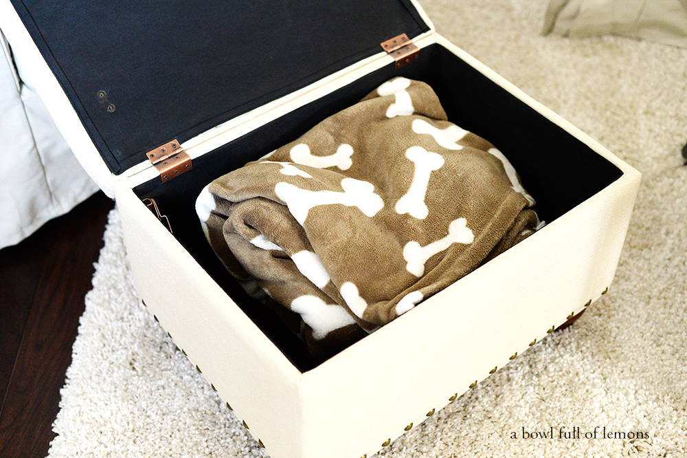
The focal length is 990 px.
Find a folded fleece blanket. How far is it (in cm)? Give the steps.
Location: (366, 215)
Edges: (220, 259), (512, 168)
Size in pixels = √((512 − 220)² + (259 − 168)²) = 306 px
Real size ≈ 37.4 cm
Depth = focal length × real size / size in pixels = 990 × 37.4 / 306 = 121.0 cm
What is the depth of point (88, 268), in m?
1.49
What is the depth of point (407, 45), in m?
1.40
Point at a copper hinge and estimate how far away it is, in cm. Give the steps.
Location: (170, 160)
Edges: (145, 154), (192, 166)
Size in pixels = √((192 − 145)² + (166 − 154)²) = 49 px
Real size ≈ 6.0 cm
Depth = focal length × real size / size in pixels = 990 × 6.0 / 49 = 121.2 cm
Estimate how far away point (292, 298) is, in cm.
118.1
